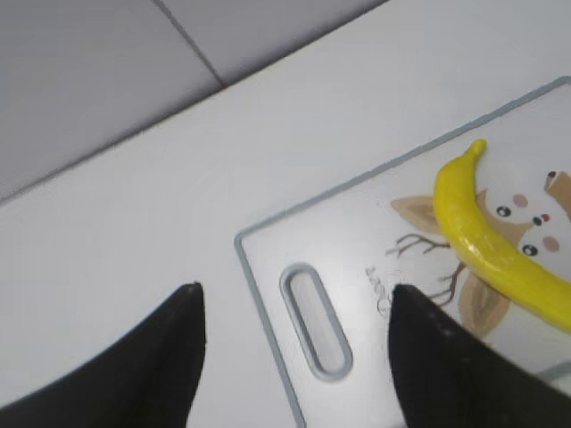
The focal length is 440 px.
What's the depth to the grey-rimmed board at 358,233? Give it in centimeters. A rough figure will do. 41 cm
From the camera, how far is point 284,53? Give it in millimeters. 514 mm
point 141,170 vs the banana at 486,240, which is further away Point 141,170
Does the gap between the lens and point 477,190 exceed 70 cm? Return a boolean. False
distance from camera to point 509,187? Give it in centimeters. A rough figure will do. 39 cm
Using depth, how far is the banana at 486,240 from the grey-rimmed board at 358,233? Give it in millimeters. 111 mm
